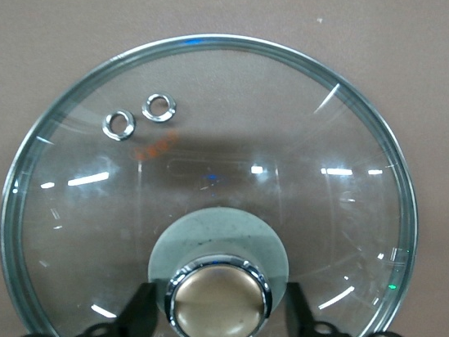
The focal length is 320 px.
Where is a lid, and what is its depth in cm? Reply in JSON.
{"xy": [184, 126], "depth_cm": 17.7}
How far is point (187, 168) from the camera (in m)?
0.182
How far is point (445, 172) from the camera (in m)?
0.196
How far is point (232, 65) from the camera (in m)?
0.174
